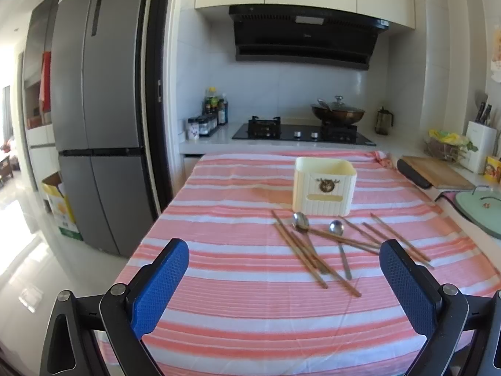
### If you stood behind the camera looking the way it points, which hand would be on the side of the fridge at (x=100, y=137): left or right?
left

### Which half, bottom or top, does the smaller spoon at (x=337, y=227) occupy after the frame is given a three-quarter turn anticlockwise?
bottom

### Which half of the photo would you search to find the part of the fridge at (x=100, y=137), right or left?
left

